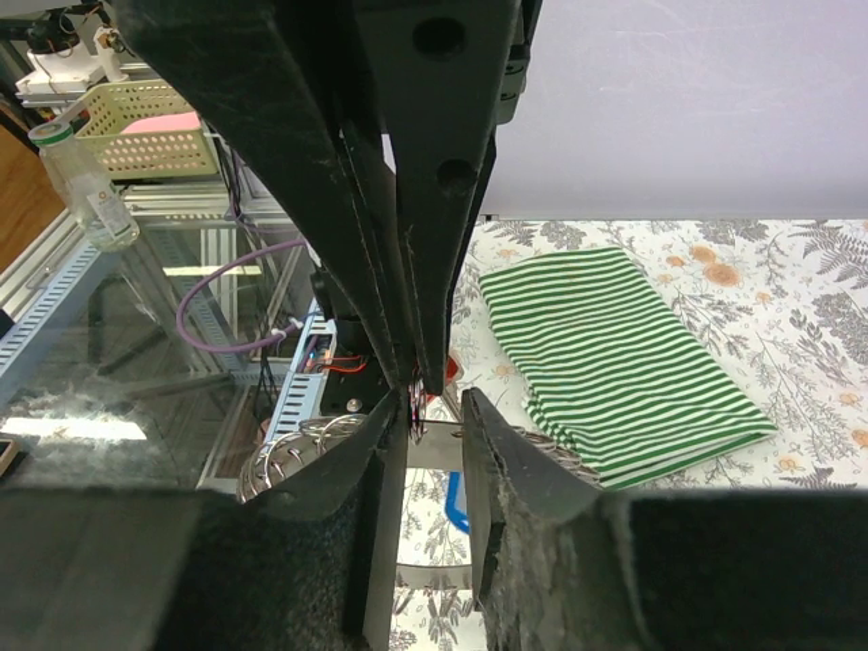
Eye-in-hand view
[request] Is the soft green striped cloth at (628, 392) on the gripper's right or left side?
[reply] I'd say right.
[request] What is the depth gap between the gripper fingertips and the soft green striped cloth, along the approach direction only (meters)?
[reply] 0.203 m from the fingertips.
